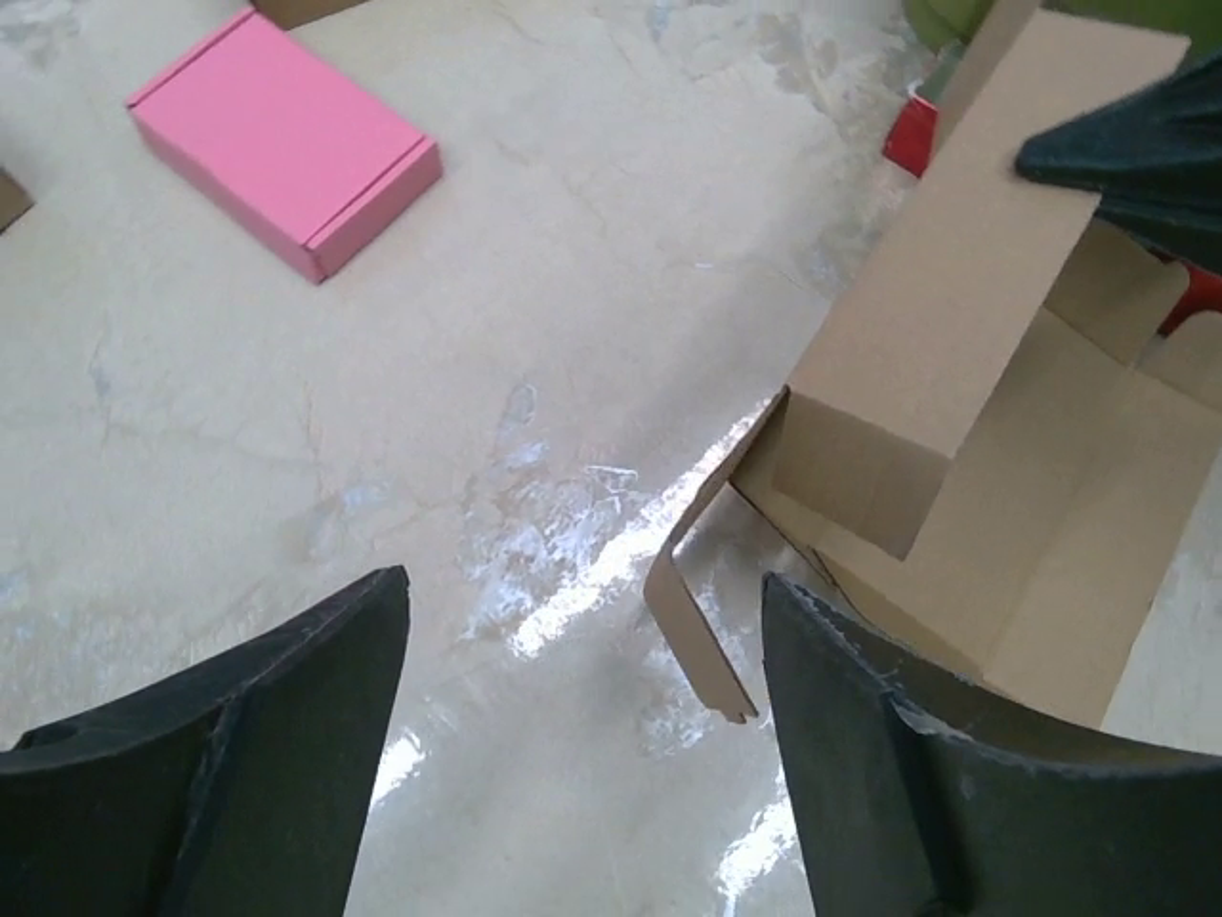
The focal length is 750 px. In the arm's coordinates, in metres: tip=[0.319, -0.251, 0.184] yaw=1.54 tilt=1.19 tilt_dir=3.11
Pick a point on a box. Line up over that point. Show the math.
Box: at (294, 151)
Going straight down, the gripper lands at: (593, 664)
Error right in the image ≈ -0.143 m
Error up in the image ≈ 0.230 m
Image right, in the arm's axes = (cos(yaw), sin(yaw)) = (cos(1.54), sin(1.54)) = (0.031, 1.000)
Image up, in the arm's axes = (-sin(yaw), cos(yaw)) = (-1.000, 0.031)
Move = error right × image right + error up × image up = -0.143 × (0.031, 1.000) + 0.230 × (-1.000, 0.031) = (-0.234, -0.136) m
Target = tip + move = (0.319, -0.251) + (-0.234, -0.136) = (0.085, -0.387) m
Distance to move = √((-0.234)² + (-0.136)²) = 0.271 m
Lined up before moving (within 0.02 m)? 0.271 ≥ 0.02, so no
